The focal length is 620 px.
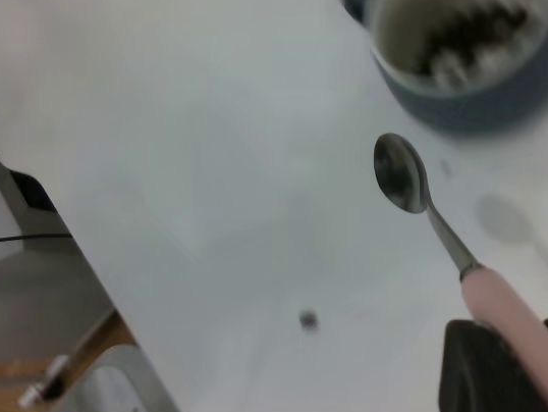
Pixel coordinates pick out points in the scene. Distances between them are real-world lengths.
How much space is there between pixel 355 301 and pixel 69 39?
1.115 ft

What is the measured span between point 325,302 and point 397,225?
65 mm

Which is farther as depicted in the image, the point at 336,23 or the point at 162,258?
the point at 162,258

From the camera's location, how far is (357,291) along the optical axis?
37.4 cm

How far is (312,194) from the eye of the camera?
397 millimetres

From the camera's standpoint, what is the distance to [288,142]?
411 millimetres

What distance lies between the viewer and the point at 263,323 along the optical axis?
0.403 meters

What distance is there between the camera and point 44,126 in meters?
0.533

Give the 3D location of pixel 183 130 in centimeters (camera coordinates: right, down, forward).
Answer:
(-6.7, -5.6, 45.6)

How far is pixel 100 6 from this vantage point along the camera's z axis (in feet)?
1.700

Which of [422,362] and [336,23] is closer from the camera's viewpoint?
[422,362]

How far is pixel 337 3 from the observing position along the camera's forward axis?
40.7 cm

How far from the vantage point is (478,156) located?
349mm

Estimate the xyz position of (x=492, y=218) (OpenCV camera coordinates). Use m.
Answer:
(0.119, 0.007, 0.341)

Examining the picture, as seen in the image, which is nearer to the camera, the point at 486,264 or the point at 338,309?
the point at 486,264

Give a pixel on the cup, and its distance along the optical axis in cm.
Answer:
(467,22), 30.9 cm

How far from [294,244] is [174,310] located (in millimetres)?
106

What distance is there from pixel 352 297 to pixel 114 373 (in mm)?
650
